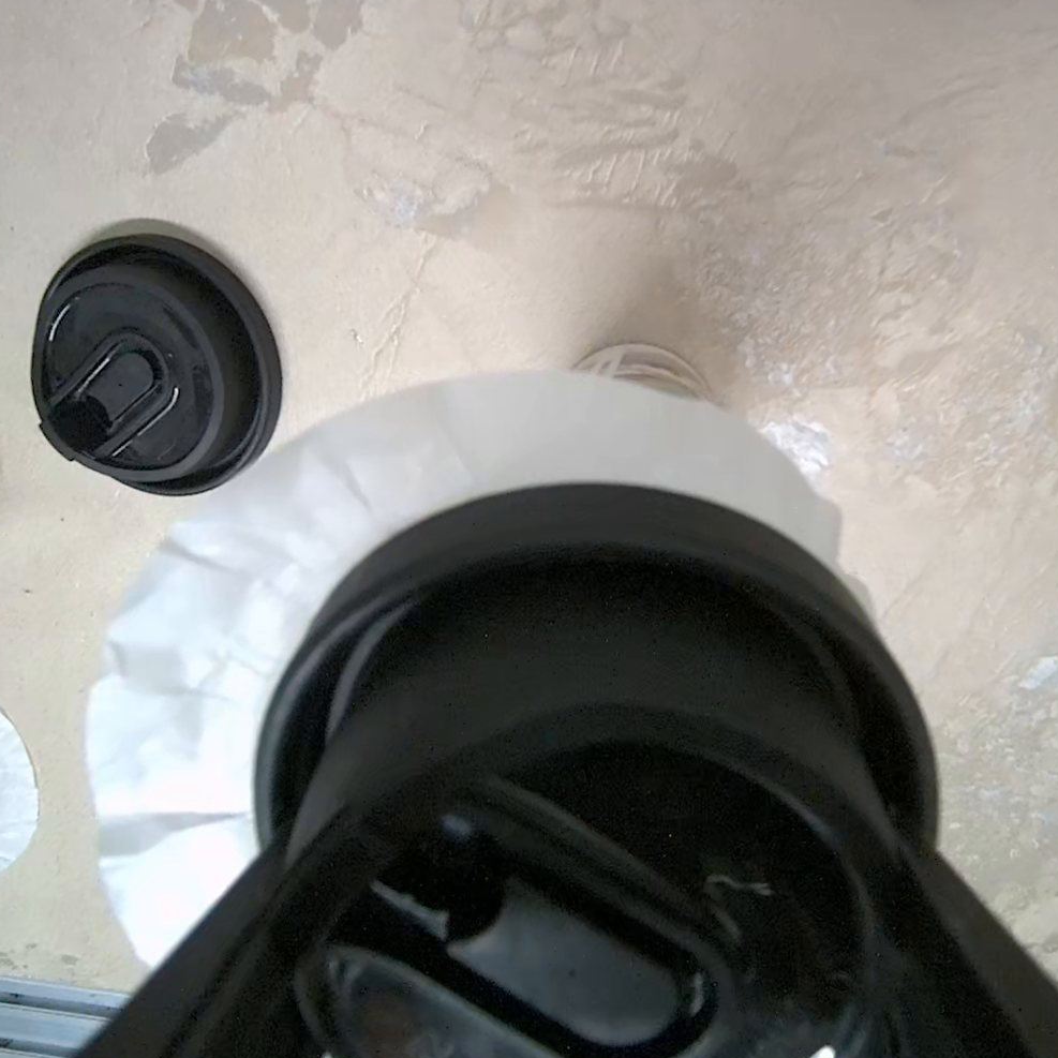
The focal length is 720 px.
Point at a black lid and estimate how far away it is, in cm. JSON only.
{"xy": [154, 358], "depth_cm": 25.3}
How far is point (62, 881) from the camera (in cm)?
34.4
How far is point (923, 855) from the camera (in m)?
0.082
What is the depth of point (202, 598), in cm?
9.5
